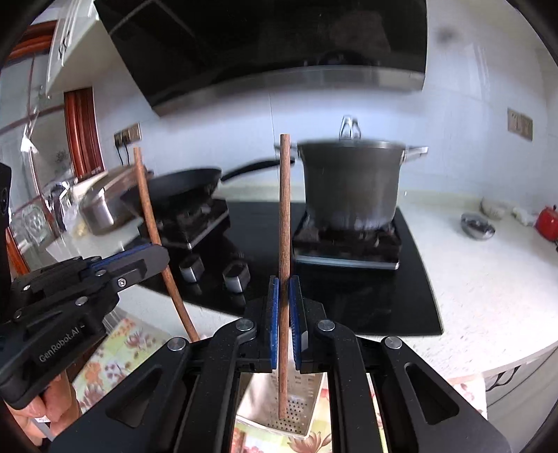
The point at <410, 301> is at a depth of 28.7 centimeters.
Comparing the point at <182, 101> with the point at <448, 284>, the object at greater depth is the point at <182, 101>.
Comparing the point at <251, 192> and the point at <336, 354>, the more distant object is the point at <251, 192>.
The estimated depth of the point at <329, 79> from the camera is 47.1 centimeters.
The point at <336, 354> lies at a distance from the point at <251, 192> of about 74.4 centimeters.
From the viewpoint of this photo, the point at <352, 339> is 6.9 centimeters away.
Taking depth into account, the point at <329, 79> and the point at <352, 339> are 60.3 centimeters apart.
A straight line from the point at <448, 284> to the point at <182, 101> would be 88.9 centimeters long.
